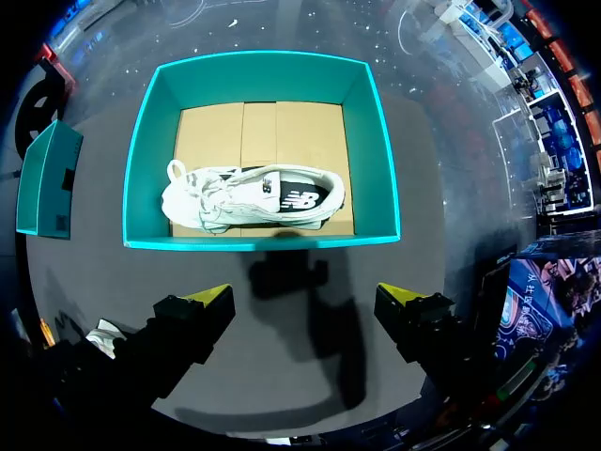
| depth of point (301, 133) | 0.37 m |
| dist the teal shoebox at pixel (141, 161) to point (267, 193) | 0.20 m |
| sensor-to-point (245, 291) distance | 0.33 m |
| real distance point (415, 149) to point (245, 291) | 0.50 m |
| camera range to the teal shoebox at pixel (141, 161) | 0.22 m |
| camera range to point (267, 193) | 0.25 m |
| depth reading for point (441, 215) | 0.42 m |
